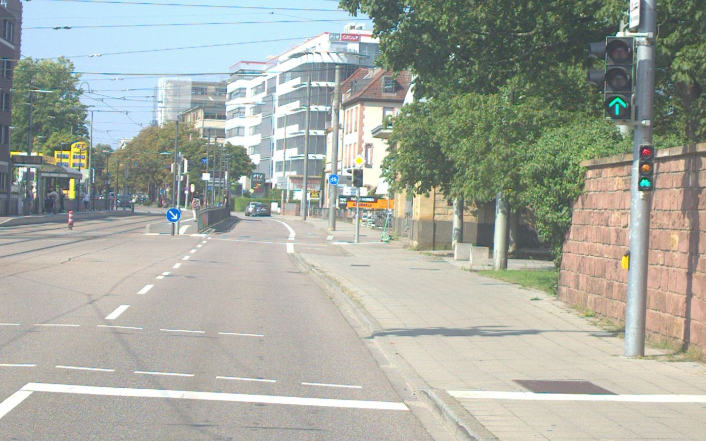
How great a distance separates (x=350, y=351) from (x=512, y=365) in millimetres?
2075

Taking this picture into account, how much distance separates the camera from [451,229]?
203 feet

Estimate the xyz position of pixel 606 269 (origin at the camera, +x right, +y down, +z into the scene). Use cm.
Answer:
(336, 65, 2371)

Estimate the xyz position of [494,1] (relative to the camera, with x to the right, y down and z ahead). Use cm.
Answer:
(229, -355, 2895)

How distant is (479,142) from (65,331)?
89.3 feet

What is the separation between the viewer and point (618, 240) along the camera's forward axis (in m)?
23.0

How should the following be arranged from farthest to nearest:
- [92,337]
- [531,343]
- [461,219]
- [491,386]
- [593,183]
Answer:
1. [461,219]
2. [593,183]
3. [531,343]
4. [92,337]
5. [491,386]

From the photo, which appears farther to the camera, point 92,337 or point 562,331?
point 562,331

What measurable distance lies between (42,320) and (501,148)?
2417 cm

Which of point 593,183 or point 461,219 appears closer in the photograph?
point 593,183

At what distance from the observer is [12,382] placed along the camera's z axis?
1376 cm

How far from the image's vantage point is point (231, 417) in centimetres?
1229

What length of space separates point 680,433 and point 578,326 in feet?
34.6

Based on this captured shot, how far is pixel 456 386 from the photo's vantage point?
1495 cm

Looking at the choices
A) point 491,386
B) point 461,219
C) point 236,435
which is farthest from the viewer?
point 461,219

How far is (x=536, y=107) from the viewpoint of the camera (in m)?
41.4

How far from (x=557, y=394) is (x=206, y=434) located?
3.62 m

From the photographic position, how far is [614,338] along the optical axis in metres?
20.4

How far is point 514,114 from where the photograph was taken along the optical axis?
41.8 m

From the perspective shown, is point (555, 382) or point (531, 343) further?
point (531, 343)

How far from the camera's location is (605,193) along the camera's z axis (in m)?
23.9

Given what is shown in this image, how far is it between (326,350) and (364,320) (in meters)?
5.30

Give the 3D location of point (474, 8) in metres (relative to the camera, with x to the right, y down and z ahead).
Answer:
(1.94, -3.35, 28.27)
